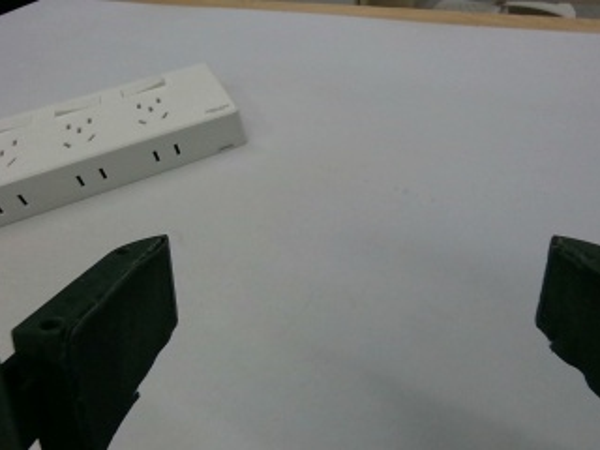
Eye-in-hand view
What is the depth value of the strip seen at (72, 152) in m?
Looks like 0.23 meters.
Tell me the distance between the strip seen at (72, 152) and point (19, 209). Use m.
About 0.04 meters apart.
nearer the camera? point (458, 424) or point (19, 209)
Pretty sure it's point (458, 424).
Farther one, point (126, 173) or point (338, 282)?
The farther one is point (126, 173).
distance camera point (340, 432)
Use m.
Around 0.13 meters.
how far away is point (340, 432) from point (278, 302)
Use m.
It comes to 0.06 meters.
How far away does point (467, 287) sit from the point where this was shot in m?
0.16 meters.
